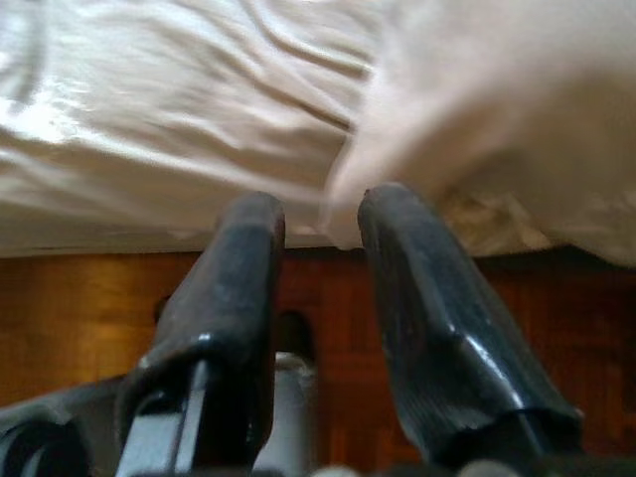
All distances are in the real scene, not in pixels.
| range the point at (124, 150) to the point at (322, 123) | 5.1 inches |
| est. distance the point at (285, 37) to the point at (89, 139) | 5.5 inches |
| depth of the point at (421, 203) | 3.2 inches |
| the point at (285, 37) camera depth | 9.4 inches |
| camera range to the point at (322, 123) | 9.3 inches |
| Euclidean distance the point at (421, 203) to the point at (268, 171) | 6.8 inches |
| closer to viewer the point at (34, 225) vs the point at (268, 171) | The point at (268, 171) |
